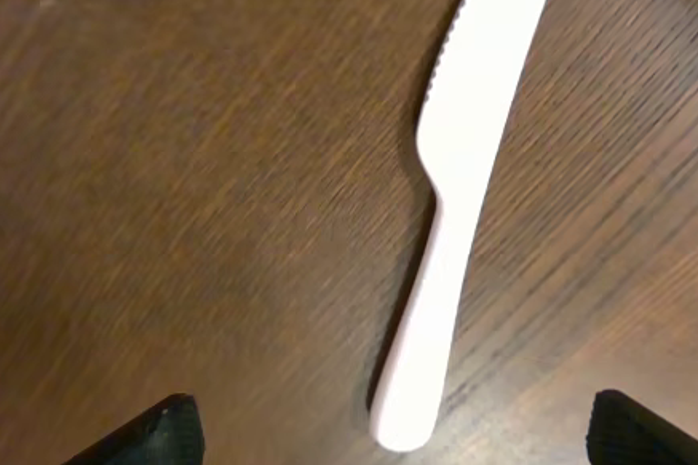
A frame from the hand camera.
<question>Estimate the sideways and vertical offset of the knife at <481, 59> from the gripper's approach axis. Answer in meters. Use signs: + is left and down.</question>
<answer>(-0.022, -0.055)</answer>
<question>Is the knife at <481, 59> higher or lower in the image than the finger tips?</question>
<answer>higher</answer>
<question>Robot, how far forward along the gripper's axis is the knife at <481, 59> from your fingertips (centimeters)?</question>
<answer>6.7</answer>
